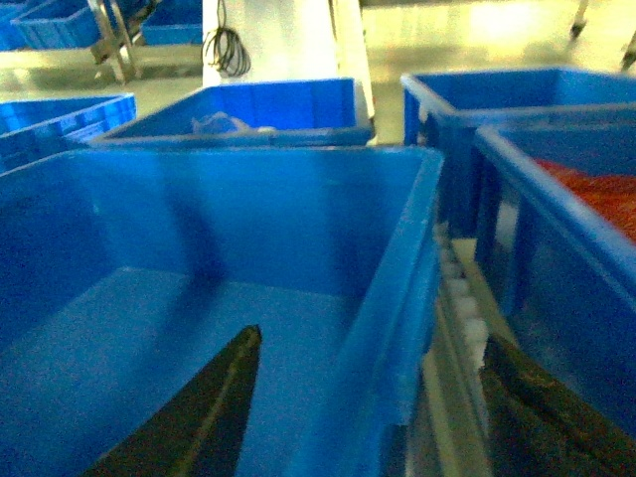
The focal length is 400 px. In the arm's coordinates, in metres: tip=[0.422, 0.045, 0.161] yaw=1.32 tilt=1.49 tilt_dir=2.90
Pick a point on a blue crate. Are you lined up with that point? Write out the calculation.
Blue crate: at (449, 116)
Spot straight below the gripper: (361, 410)
Offset right in the picture ~ 0.130 m
Offset up in the picture ~ 0.419 m
Picture right, in the arm's axes = (cos(yaw), sin(yaw)) = (cos(1.32), sin(1.32)) = (0.248, 0.969)
Picture up, in the arm's axes = (-sin(yaw), cos(yaw)) = (-0.969, 0.248)
Move = offset right * picture right + offset up * picture up = 0.130 * (0.248, 0.969) + 0.419 * (-0.969, 0.248) = (-0.374, 0.230) m
Target = tip + move = (0.422, 0.045) + (-0.374, 0.230) = (0.048, 0.275) m
Distance to move = sqrt((-0.374)**2 + 0.230**2) = 0.439 m
Lined up (within 0.02 m)? 0.439 >= 0.02, so no
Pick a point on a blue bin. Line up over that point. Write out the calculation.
Blue bin: at (538, 263)
Spot straight below the gripper: (361, 410)
Offset right in the picture ~ 0.154 m
Offset up in the picture ~ 0.192 m
Picture right, in the arm's axes = (cos(yaw), sin(yaw)) = (cos(1.32), sin(1.32)) = (0.248, 0.969)
Picture up, in the arm's axes = (-sin(yaw), cos(yaw)) = (-0.969, 0.248)
Move = offset right * picture right + offset up * picture up = 0.154 * (0.248, 0.969) + 0.192 * (-0.969, 0.248) = (-0.148, 0.197) m
Target = tip + move = (0.422, 0.045) + (-0.148, 0.197) = (0.274, 0.242) m
Distance to move = sqrt((-0.148)**2 + 0.197**2) = 0.246 m
Lined up before the move (within 0.02 m)? 0.246 >= 0.02, so no
